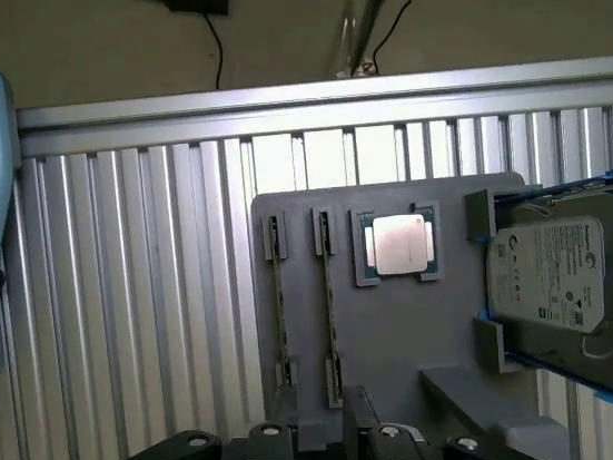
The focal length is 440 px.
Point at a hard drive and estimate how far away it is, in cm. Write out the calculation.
Location: (565, 250)
Endpoints: (564, 191), (564, 372)
Span in the image = 372 - 191 = 181 px
True span ≈ 10.2 cm
Depth = focal length · true span / span in the image = 440 · 10.2 / 181 = 24.8 cm
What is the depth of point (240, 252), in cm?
34.1
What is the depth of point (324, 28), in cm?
116.2
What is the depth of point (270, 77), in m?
1.17
